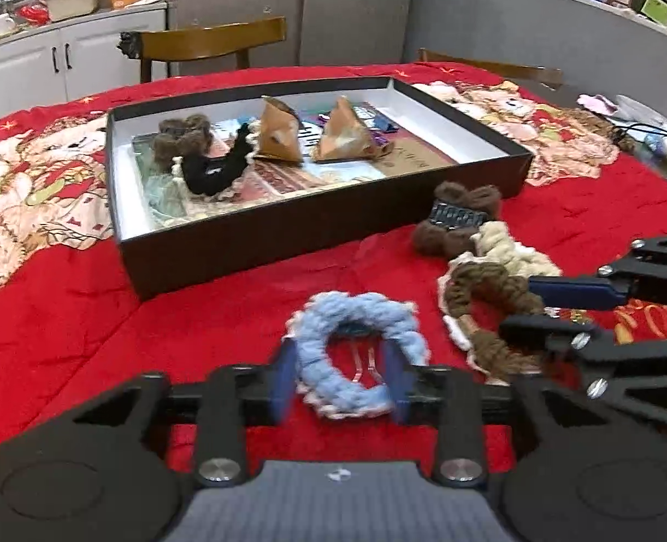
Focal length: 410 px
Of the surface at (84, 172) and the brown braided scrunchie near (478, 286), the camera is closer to the brown braided scrunchie near (478, 286).
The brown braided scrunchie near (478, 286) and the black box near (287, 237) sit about 11.1 cm from each other.
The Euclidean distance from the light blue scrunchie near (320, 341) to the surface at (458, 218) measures 12.9 cm.
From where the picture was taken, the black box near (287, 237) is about 23.3 cm away.
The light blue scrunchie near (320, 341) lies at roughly 17.2 cm from the camera.
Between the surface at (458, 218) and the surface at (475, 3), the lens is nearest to the surface at (458, 218).
